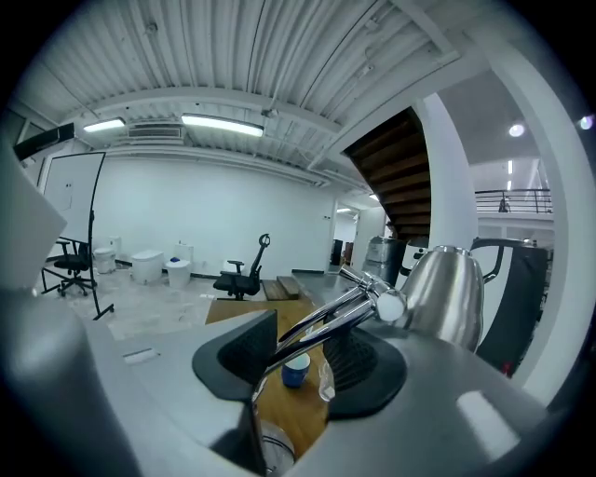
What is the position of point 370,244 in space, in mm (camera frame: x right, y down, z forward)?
(1192, 69, 2228)

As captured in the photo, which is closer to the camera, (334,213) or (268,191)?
(268,191)

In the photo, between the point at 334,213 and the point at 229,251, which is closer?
the point at 229,251

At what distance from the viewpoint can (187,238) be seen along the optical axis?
7.452 feet

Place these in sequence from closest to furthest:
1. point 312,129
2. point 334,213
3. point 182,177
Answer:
point 312,129 < point 182,177 < point 334,213

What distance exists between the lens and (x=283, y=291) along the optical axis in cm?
239.3

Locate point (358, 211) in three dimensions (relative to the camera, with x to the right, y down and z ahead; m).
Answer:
(1.681, -0.822, 3.830)

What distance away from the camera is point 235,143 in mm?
2238

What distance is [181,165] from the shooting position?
2.065m

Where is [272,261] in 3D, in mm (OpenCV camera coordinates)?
(-580, 445, 2943)

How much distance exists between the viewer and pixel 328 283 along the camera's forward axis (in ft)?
9.269

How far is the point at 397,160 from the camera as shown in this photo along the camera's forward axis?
1.677 meters

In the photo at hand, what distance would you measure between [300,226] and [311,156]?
1477 mm

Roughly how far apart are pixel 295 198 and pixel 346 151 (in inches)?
55.91

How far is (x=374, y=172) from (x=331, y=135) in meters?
0.989

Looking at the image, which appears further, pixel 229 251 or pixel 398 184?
pixel 229 251

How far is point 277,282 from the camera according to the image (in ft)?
9.102

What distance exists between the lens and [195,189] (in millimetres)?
2239

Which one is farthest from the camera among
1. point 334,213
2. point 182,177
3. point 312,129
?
point 334,213

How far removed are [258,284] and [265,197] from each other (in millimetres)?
1769

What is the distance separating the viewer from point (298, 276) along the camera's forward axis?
3.119 m

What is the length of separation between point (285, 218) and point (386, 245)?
78.51 inches

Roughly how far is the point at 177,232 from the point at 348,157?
3.346m
